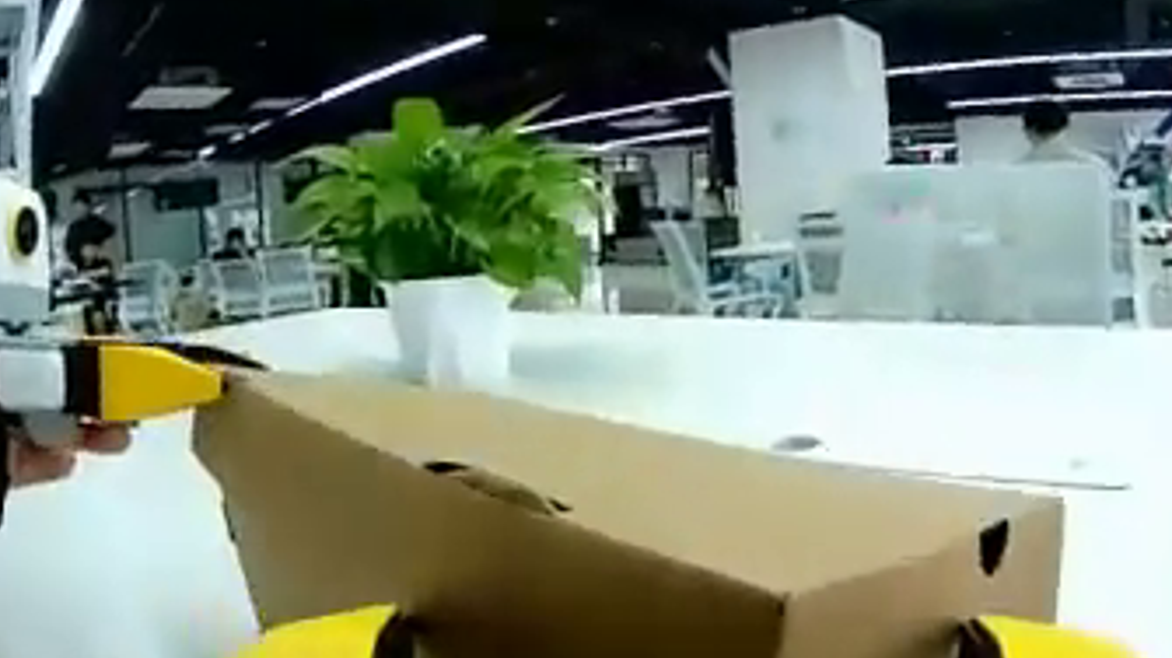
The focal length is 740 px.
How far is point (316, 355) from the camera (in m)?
1.051
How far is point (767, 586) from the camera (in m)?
0.083
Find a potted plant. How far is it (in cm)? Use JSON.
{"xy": [456, 218], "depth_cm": 77.5}
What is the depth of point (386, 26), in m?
4.577
